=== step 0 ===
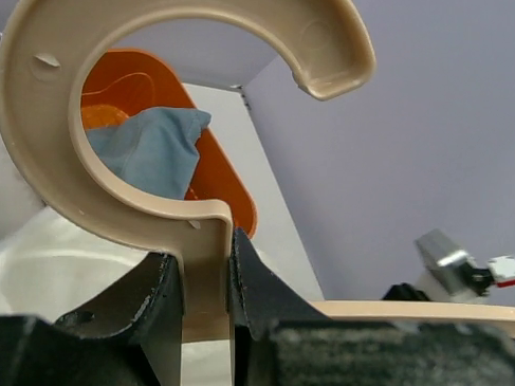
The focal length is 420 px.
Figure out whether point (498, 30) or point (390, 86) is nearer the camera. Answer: Point (498, 30).
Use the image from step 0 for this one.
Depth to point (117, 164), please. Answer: Approx. 594 mm.
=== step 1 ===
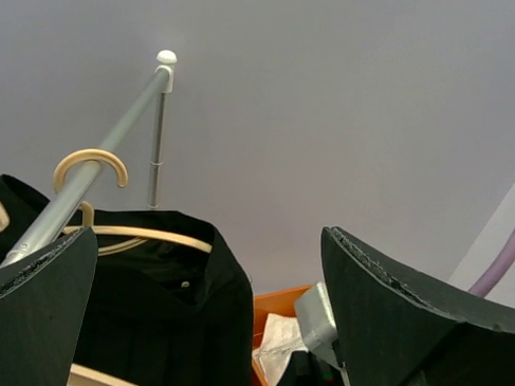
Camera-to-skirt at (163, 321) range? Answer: Approx. 474 mm.
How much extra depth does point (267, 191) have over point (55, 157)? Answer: Approx. 126 mm.
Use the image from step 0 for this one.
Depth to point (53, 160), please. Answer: Approx. 102 mm.
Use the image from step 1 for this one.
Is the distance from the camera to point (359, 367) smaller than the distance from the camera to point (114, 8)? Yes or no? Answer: Yes.
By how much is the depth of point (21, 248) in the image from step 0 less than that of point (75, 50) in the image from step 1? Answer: 169 mm.
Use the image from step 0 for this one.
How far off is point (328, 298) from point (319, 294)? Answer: Approx. 57 mm.
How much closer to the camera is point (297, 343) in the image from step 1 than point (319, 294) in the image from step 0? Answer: 275 mm.
